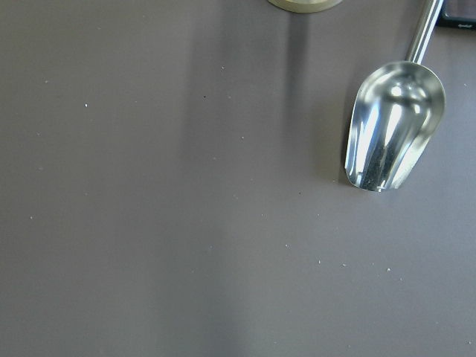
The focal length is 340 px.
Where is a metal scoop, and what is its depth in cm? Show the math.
Position in the image: (394, 133)
Opposite edges: (368, 77), (441, 118)
Size in pixels = √((441 - 368)² + (118 - 77)²) = 84 px
Actual size ≈ 9.2 cm
Depth = focal length × actual size / size in pixels = 340 × 9.2 / 84 = 37.2 cm
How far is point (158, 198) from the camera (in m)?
0.41
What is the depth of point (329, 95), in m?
0.42
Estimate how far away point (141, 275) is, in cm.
40.7
